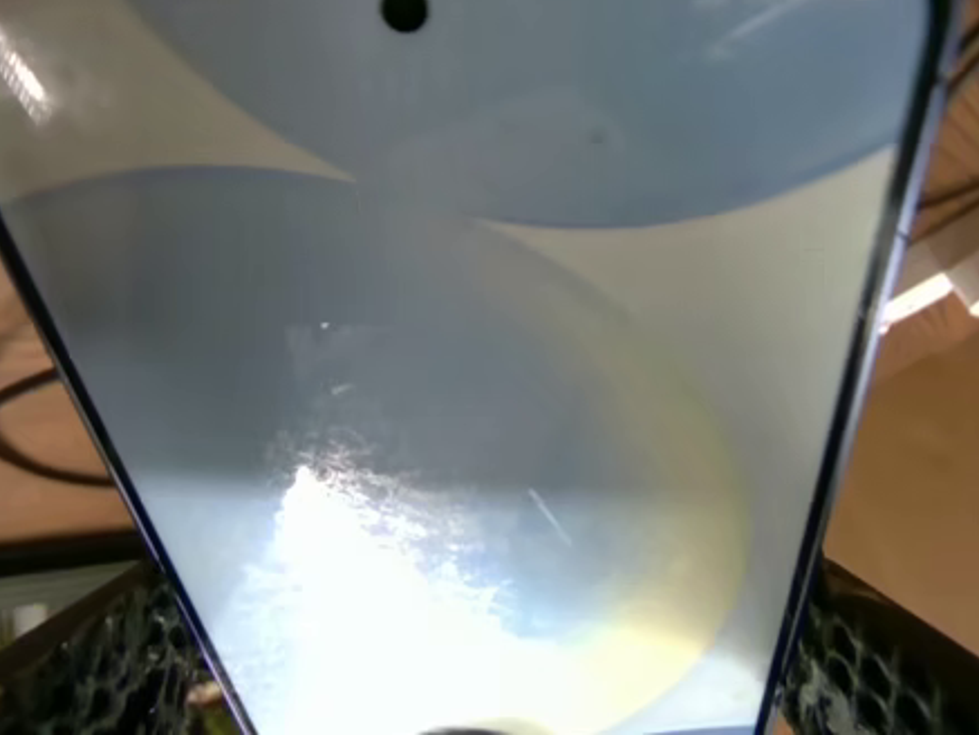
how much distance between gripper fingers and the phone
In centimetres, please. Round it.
6
